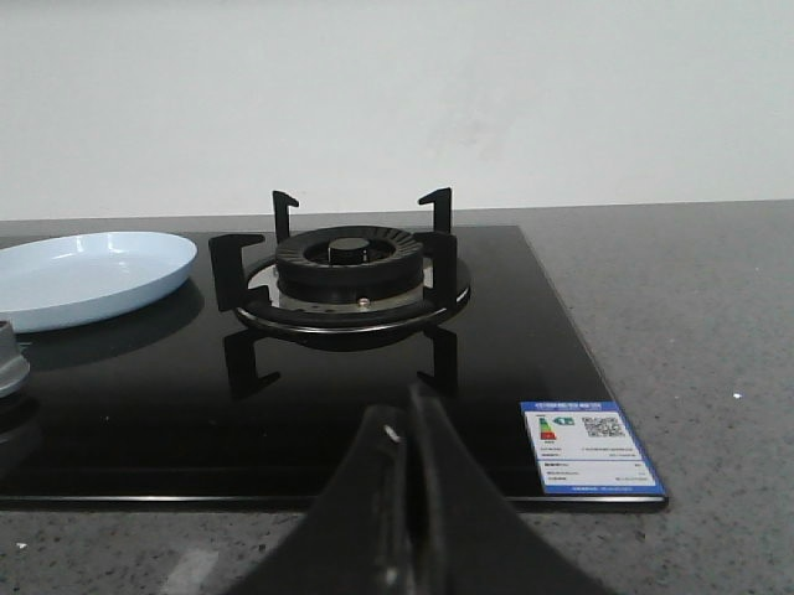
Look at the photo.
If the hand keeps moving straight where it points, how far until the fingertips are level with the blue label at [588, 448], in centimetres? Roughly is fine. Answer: 13
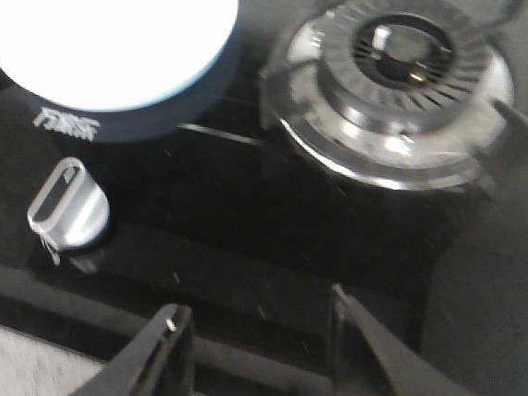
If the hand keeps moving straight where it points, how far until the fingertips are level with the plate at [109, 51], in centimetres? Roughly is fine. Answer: 27
